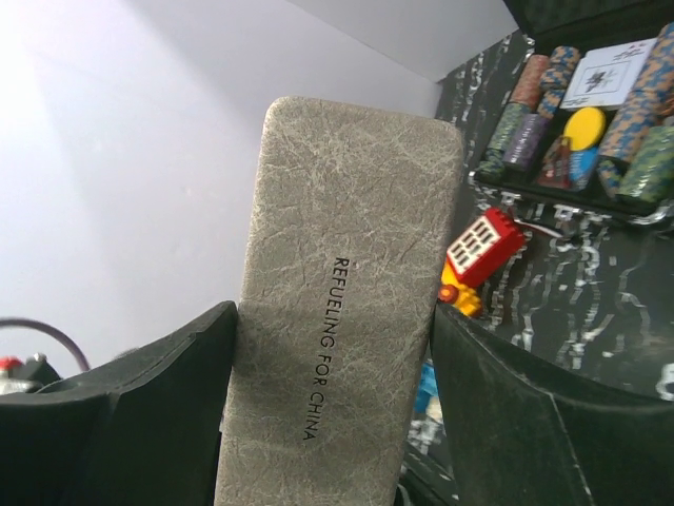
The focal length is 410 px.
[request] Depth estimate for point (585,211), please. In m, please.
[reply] Around 0.426 m.
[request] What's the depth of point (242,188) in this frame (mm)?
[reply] Approximately 788 mm.
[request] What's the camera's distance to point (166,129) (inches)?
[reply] Roughly 29.0 in from the viewpoint.
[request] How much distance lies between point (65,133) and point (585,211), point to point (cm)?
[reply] They're about 77.1 cm apart.
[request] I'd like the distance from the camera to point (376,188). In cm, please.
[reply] 13.2 cm, roughly.
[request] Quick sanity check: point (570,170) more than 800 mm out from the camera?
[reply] No
